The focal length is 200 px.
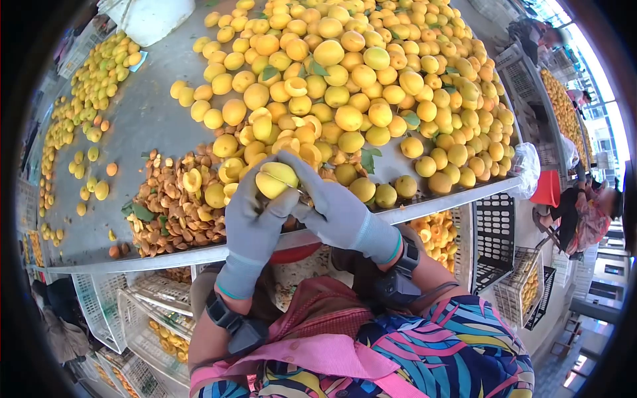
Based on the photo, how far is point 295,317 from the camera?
360 millimetres

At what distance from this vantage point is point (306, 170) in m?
0.229

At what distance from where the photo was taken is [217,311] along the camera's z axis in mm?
206

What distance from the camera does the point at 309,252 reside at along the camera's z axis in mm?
559

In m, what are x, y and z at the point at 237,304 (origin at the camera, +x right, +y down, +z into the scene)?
(-0.113, 0.123, 0.218)

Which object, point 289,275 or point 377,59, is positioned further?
point 289,275

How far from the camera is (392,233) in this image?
252mm

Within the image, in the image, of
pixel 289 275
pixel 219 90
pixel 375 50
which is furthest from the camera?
pixel 289 275

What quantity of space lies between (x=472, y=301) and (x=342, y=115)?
368 mm

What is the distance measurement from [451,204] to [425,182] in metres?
0.078

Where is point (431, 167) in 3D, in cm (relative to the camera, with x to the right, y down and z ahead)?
(21.3, -7.8, 37.3)

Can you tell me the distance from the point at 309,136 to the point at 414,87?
229 millimetres

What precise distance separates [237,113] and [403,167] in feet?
1.167

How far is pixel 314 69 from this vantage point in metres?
0.314

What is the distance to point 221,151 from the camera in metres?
0.327

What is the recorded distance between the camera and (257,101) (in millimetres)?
323

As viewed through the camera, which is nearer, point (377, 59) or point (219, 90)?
point (377, 59)

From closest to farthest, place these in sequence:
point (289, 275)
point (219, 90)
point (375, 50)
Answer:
1. point (375, 50)
2. point (219, 90)
3. point (289, 275)

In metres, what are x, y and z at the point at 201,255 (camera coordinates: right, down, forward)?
(-0.214, 0.084, 0.293)

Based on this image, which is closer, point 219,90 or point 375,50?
point 375,50

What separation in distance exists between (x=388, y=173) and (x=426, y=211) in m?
0.122

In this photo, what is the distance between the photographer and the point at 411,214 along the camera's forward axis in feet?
1.135

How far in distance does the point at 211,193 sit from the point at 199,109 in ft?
0.559
